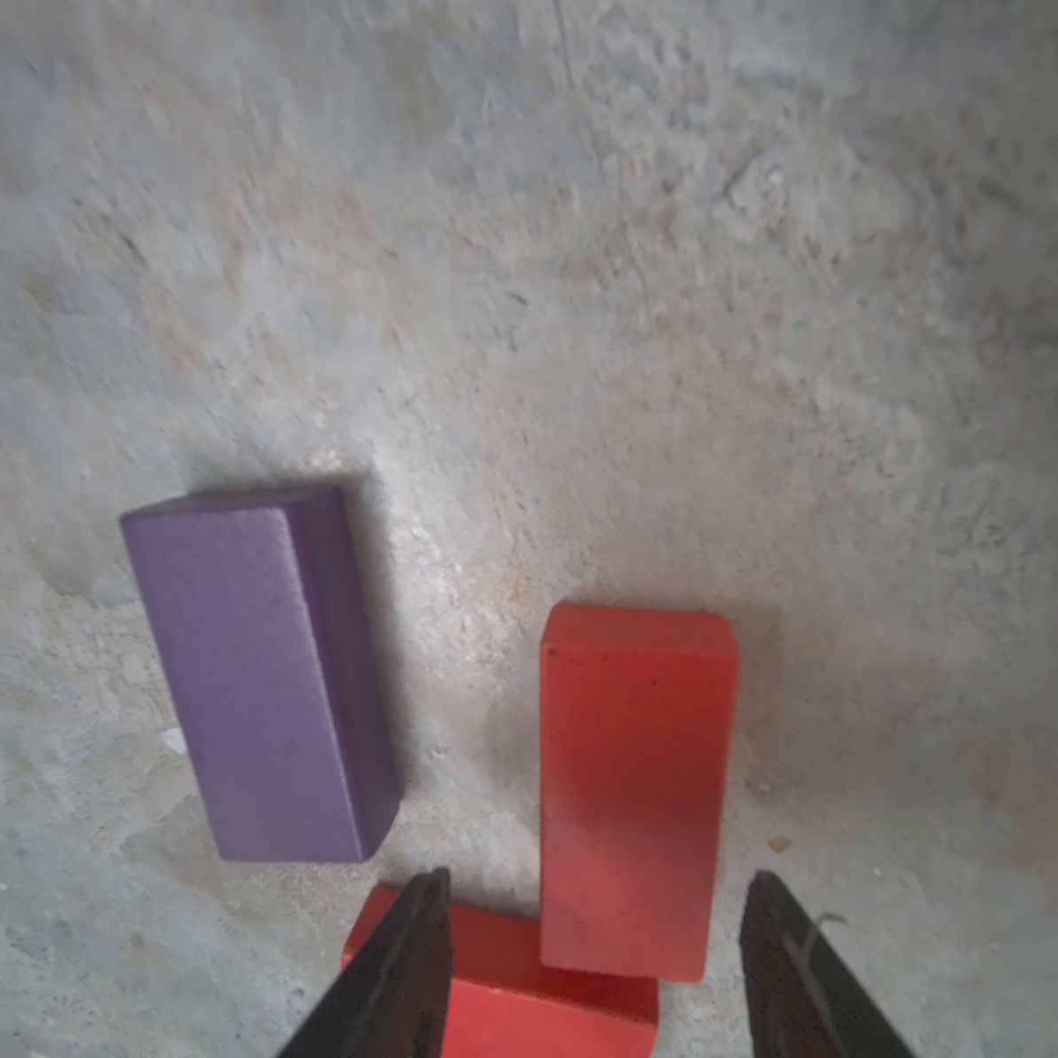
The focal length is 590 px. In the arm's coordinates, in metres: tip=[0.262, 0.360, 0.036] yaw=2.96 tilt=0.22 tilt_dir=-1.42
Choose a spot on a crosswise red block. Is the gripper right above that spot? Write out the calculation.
Crosswise red block: pixel (555, 1018)
Going straight down, the gripper lands at: (598, 866)
Offset right in the image ~ -0.008 m
Offset up in the image ~ -0.037 m
Image right, in the arm's axes = (cos(yaw), sin(yaw)) = (cos(2.96), sin(2.96)) = (-0.984, 0.181)
Image up, in the arm's axes = (-sin(yaw), cos(yaw)) = (-0.181, -0.984)
Move = offset right * image right + offset up * image up = -0.008 * (-0.984, 0.181) + (-0.037) * (-0.181, -0.984) = (0.015, 0.035) m
New position = tip + move = (0.262, 0.360) + (0.015, 0.035) = (0.277, 0.395) m
Distance to move = sqrt(0.015**2 + 0.035**2) = 0.038 m
Lined up (within 0.02 m)? 0.038 >= 0.02, so no
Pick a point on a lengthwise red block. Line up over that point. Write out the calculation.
Lengthwise red block: pixel (629, 734)
Going straight down, the gripper lands at: (598, 866)
Offset right in the image ~ 0.005 m
Offset up in the image ~ 0.024 m
Image right, in the arm's axes = (cos(yaw), sin(yaw)) = (cos(2.96), sin(2.96)) = (-0.984, 0.181)
Image up, in the arm's axes = (-sin(yaw), cos(yaw)) = (-0.181, -0.984)
Move = offset right * image right + offset up * image up = 0.005 * (-0.984, 0.181) + 0.024 * (-0.181, -0.984) = (-0.009, -0.023) m
New position = tip + move = (0.262, 0.360) + (-0.009, -0.023) = (0.253, 0.337) m
Distance to move = sqrt((-0.009)**2 + (-0.023)**2) = 0.025 m
Lined up before moving (within 0.02 m)? 0.025 >= 0.02, so no
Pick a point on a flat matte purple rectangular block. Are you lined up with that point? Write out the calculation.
Flat matte purple rectangular block: pixel (264, 678)
Going straight down, the gripper lands at: (598, 866)
Offset right in the image ~ -0.057 m
Offset up in the image ~ 0.029 m
Image right, in the arm's axes = (cos(yaw), sin(yaw)) = (cos(2.96), sin(2.96)) = (-0.984, 0.181)
Image up, in the arm's axes = (-sin(yaw), cos(yaw)) = (-0.181, -0.984)
Move = offset right * image right + offset up * image up = -0.057 * (-0.984, 0.181) + 0.029 * (-0.181, -0.984) = (0.051, -0.039) m
New position = tip + move = (0.262, 0.360) + (0.051, -0.039) = (0.313, 0.321) m
Distance to move = sqrt(0.051**2 + (-0.039)**2) = 0.064 m
Lined up (within 0.02 m)? 0.064 >= 0.02, so no
